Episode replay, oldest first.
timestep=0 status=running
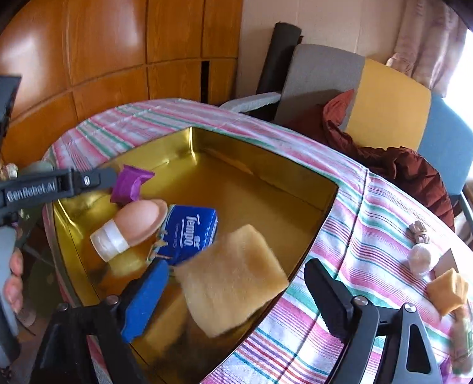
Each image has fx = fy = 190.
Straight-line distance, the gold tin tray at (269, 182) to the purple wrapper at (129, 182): 20 cm.
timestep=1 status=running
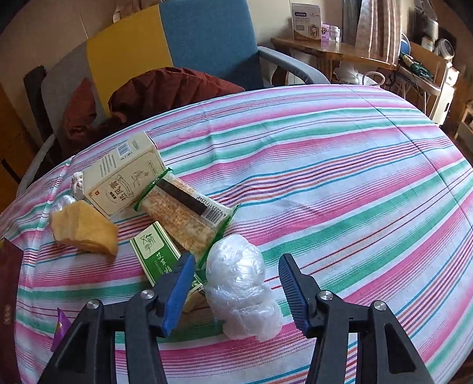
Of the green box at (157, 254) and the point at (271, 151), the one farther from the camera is the point at (271, 151).
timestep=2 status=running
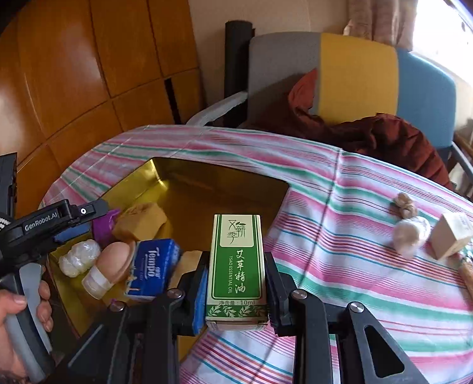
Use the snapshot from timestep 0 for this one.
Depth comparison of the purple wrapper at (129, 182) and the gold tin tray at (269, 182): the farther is the gold tin tray.
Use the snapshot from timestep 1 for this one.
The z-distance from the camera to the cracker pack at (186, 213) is 16 cm.
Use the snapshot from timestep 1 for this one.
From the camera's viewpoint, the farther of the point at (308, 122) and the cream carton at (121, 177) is the point at (308, 122).
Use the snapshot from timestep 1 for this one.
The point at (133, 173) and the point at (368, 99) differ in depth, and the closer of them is the point at (133, 173).
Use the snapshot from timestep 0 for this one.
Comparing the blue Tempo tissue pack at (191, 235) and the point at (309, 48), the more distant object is the point at (309, 48).
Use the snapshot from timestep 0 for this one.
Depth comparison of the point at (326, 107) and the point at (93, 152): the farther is the point at (326, 107).
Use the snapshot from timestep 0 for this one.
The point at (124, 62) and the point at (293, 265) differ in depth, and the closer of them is the point at (293, 265).
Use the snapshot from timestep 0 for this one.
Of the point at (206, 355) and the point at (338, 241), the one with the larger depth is the point at (338, 241).
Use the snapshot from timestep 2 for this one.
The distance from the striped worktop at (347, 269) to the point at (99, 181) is 56 cm.
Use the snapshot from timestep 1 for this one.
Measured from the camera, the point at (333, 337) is 5 cm away.
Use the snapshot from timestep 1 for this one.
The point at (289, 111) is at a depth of 28 cm.
